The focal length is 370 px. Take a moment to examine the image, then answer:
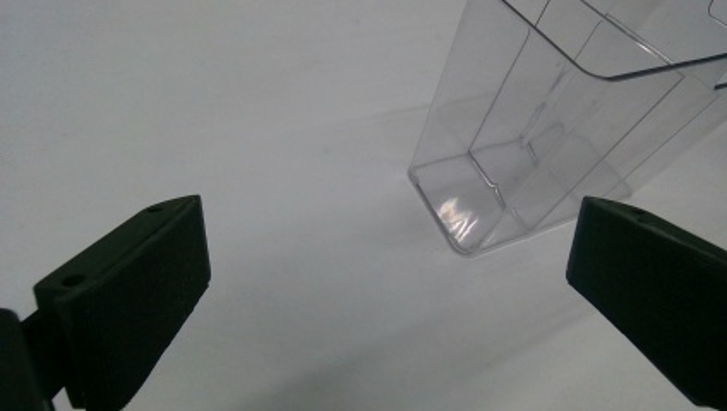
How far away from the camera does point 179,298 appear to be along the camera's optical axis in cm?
7.5

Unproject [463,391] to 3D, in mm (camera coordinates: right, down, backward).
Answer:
(40, 73, -145)

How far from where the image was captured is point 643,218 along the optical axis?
76 mm

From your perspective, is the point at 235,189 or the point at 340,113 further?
the point at 340,113

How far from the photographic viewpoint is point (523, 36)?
111 millimetres

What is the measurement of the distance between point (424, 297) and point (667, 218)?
164mm

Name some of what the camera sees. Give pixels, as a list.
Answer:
- clear divided organizer (549, 129)

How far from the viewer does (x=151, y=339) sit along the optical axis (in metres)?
0.07

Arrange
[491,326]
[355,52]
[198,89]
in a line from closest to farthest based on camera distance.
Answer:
[491,326] < [198,89] < [355,52]

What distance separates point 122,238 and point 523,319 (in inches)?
6.27

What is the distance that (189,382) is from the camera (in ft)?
0.44

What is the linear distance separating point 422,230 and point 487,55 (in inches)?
3.44

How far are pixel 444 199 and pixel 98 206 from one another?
162mm

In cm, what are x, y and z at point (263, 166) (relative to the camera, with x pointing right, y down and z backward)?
(-5.1, -2.0, -19.3)

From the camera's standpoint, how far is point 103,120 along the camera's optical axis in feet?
0.64

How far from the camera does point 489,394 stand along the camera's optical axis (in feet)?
0.48

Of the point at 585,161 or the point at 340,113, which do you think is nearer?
the point at 585,161

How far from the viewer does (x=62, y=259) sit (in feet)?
0.50
